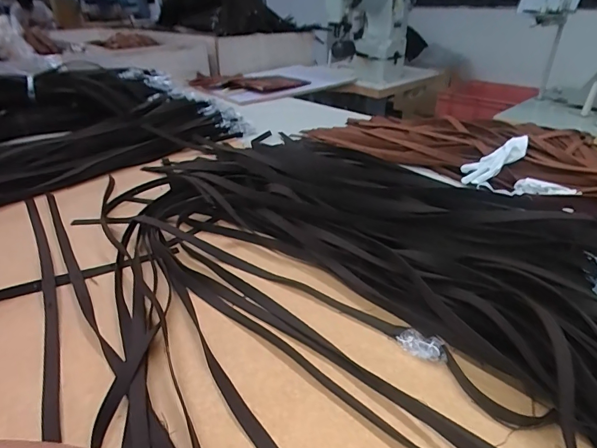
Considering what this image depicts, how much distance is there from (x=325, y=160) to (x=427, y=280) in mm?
300

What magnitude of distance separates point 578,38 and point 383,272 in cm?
144.8

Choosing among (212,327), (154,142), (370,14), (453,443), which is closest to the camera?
(453,443)

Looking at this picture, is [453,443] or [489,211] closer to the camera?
[453,443]

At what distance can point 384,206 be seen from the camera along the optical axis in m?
0.59

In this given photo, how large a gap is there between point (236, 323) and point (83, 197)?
1.802ft

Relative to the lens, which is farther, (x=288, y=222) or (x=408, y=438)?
(x=288, y=222)

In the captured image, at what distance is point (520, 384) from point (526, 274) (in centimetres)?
12.2

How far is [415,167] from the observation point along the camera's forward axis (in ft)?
2.99

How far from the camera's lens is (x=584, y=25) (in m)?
1.39

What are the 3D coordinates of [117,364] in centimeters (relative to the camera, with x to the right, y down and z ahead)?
(-19.6, 15.3, 43.3)

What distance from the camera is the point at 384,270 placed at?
0.54 meters

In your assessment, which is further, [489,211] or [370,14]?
[370,14]

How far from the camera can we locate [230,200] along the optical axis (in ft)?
2.35

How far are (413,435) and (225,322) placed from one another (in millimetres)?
250

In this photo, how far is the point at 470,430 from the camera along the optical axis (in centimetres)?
37.6

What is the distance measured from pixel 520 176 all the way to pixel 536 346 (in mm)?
499

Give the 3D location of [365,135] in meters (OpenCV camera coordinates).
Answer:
(0.172, -0.227, 1.020)

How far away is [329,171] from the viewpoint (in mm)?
673

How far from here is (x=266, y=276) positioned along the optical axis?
0.59 m

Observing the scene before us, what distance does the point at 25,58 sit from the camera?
1.33 meters

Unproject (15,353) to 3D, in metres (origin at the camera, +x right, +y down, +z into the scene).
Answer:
(-0.326, 0.150, 0.462)

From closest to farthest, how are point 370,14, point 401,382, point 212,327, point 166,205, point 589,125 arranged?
point 401,382
point 212,327
point 166,205
point 589,125
point 370,14
